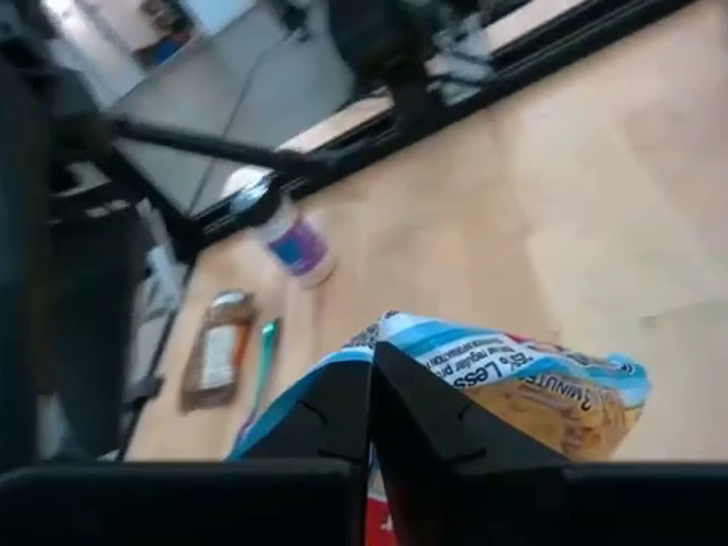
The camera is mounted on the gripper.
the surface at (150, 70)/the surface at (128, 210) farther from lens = the surface at (150, 70)
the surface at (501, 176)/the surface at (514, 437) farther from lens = the surface at (501, 176)
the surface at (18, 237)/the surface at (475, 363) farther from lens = the surface at (475, 363)
